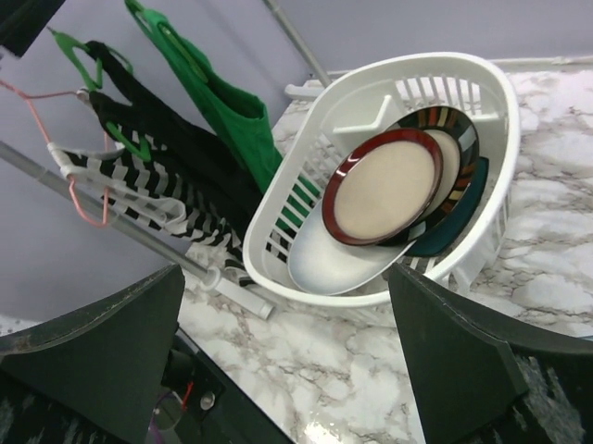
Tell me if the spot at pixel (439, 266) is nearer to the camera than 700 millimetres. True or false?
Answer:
True
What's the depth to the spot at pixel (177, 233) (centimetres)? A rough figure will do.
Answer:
56 centimetres
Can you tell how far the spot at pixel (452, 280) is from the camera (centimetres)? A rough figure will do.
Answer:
44 centimetres
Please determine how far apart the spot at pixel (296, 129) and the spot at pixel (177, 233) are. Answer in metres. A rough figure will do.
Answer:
0.47 metres
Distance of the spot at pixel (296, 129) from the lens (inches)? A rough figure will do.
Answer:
36 inches
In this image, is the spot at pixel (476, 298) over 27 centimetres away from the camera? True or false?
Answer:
True
